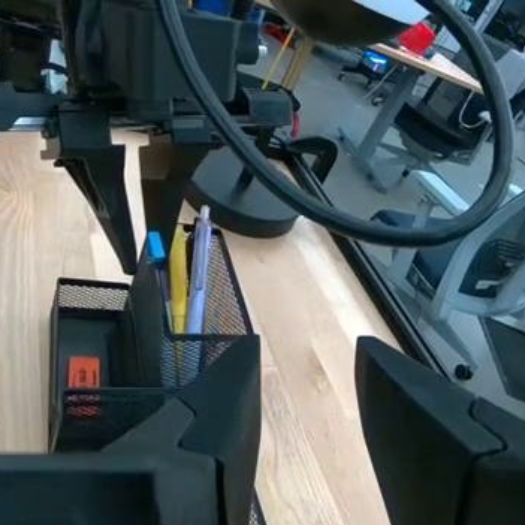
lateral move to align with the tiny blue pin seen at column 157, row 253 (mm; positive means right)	-68
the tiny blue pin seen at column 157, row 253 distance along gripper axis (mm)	163
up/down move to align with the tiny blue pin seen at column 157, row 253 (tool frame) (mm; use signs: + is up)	-31
